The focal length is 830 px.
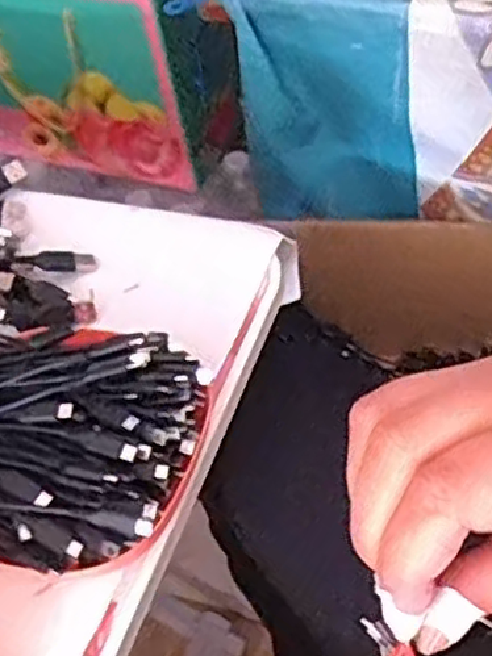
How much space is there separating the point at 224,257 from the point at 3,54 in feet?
1.882

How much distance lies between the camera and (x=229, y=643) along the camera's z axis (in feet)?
2.798

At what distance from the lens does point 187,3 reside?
2.432 feet

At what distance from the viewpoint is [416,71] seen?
700mm

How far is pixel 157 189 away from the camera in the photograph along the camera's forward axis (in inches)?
41.34

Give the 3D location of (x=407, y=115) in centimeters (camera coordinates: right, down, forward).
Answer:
(14.5, -18.7, 75.3)

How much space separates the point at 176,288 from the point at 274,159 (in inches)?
14.11

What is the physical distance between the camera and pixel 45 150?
1.083 meters

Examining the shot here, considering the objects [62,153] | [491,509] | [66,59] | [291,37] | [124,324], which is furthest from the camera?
[62,153]

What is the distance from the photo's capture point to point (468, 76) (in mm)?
684

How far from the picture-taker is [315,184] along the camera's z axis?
864 mm

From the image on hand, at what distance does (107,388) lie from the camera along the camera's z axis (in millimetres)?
402

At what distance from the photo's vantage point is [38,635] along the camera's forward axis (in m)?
0.386

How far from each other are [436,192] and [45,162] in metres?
0.518

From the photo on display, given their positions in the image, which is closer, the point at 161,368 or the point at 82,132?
the point at 161,368

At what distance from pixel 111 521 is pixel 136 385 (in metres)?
0.065

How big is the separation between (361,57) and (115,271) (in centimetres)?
31.1

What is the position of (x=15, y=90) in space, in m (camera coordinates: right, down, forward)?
(-0.252, -0.262, 1.030)

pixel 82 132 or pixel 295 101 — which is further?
pixel 82 132

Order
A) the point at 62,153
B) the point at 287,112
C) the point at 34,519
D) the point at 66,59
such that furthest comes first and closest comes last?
the point at 62,153, the point at 66,59, the point at 287,112, the point at 34,519

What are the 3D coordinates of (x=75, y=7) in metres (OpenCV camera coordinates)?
(-0.161, -0.311, 0.902)

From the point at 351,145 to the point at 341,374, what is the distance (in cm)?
22.1

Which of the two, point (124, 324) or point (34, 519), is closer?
point (34, 519)
